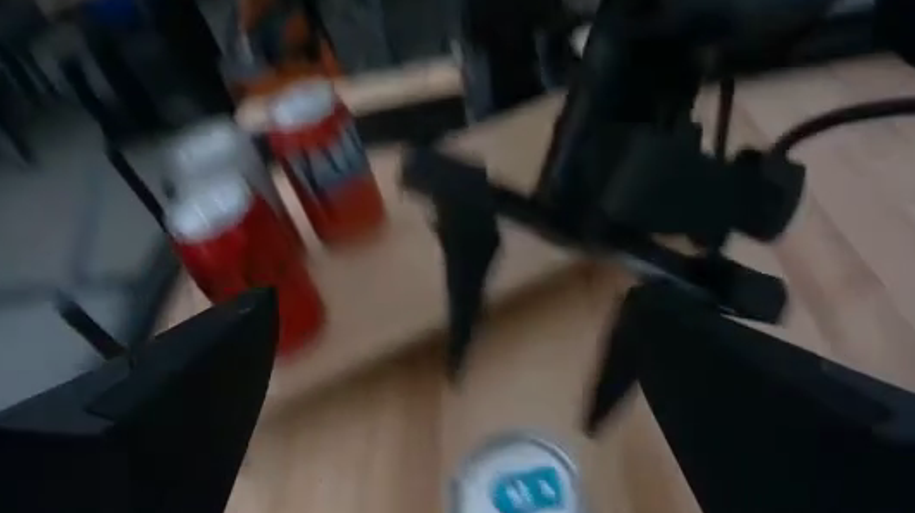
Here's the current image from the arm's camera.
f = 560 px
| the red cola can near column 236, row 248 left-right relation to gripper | left |
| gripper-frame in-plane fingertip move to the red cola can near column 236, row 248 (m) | left: 0.11, down: 0.07 |
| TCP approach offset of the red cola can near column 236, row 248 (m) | 0.20 |
